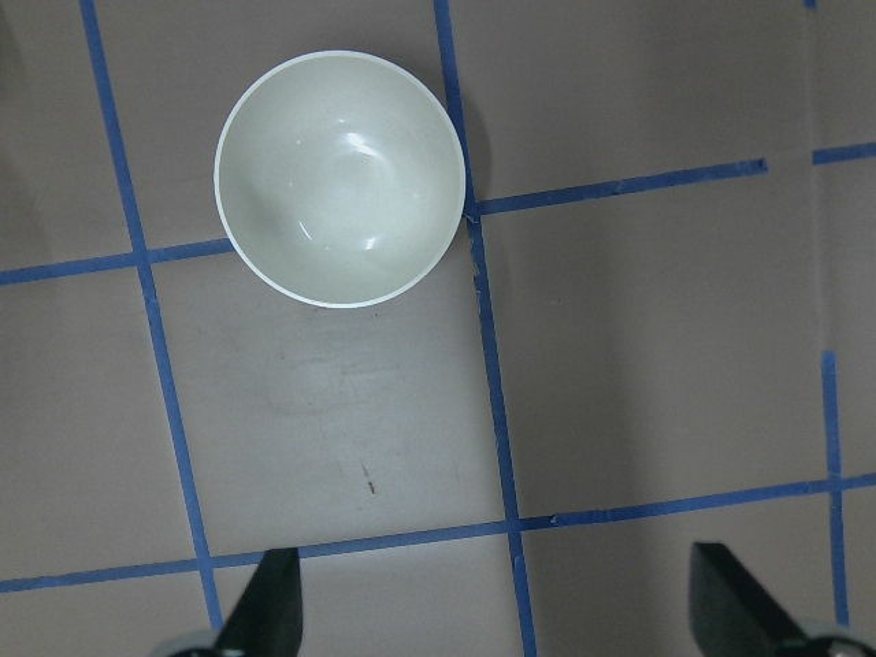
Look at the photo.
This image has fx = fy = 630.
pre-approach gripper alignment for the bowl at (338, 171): 0.09 m left and 0.14 m up
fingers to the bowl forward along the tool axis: 0.30 m
